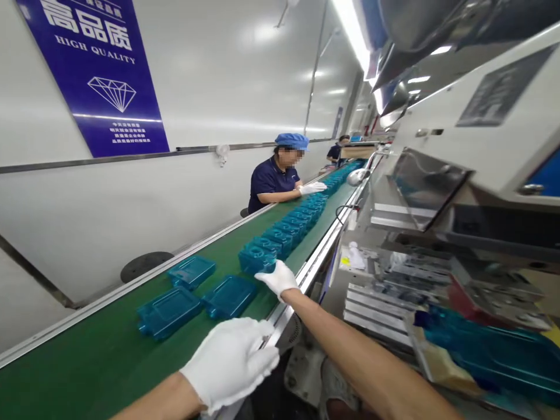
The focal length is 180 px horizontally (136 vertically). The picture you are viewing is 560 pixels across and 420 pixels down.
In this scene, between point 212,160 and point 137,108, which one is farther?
point 212,160

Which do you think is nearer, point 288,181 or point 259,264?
point 259,264

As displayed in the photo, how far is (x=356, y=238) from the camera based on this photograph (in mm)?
785

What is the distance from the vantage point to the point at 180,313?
1.230 ft

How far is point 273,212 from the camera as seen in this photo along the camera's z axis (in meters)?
1.114

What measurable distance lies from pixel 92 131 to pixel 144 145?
0.927ft

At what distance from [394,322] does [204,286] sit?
43.6 centimetres

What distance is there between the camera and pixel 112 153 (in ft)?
2.967

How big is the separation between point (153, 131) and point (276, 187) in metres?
0.972

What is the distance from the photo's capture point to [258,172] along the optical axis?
4.046ft

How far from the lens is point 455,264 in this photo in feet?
1.160

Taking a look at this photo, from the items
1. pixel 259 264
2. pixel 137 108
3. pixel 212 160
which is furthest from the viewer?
pixel 212 160

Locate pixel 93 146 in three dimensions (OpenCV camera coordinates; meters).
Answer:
(-1.037, -0.481, 0.810)

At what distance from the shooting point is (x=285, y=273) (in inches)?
18.55

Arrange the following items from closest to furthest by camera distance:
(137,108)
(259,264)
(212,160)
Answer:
(259,264) → (137,108) → (212,160)

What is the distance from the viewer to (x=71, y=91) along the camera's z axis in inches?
25.70

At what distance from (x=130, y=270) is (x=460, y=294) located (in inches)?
58.42

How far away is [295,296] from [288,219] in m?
0.407

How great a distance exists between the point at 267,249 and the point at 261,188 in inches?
29.86

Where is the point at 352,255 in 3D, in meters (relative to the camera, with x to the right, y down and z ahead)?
(0.216, 0.191, 0.636)

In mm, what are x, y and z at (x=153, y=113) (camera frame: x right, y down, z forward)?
(-806, -827, 1022)

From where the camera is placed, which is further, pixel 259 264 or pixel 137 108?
pixel 137 108

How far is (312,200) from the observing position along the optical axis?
1032 mm
